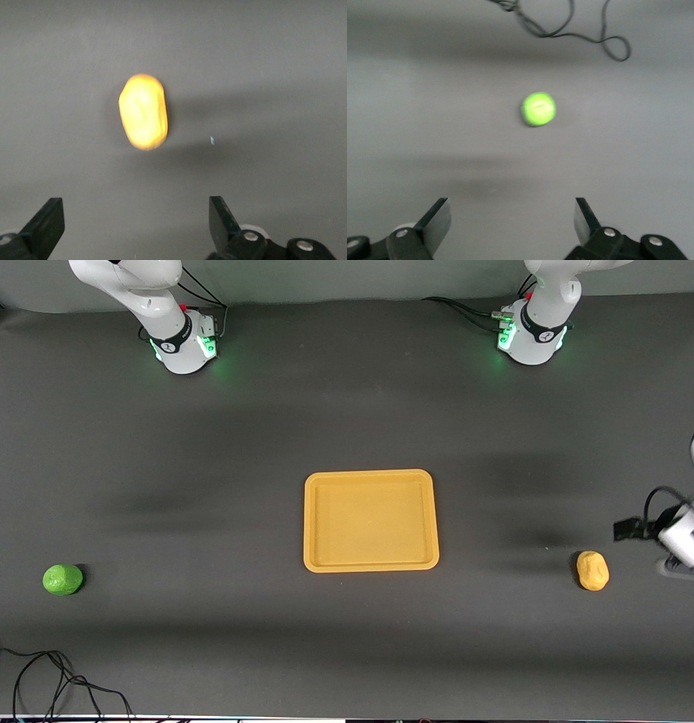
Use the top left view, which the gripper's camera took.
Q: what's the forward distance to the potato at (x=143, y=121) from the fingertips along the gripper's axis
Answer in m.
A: About 0.137 m
